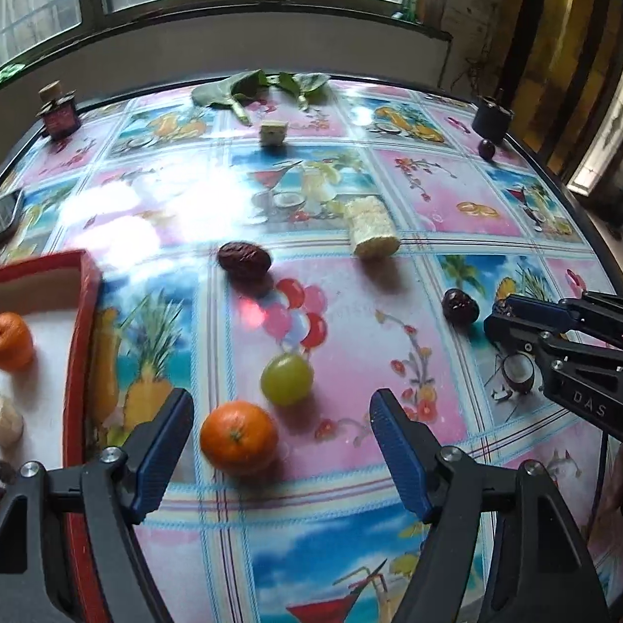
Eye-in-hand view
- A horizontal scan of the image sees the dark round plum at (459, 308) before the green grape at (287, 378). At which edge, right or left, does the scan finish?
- left
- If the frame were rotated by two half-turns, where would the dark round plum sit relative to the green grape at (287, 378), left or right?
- right
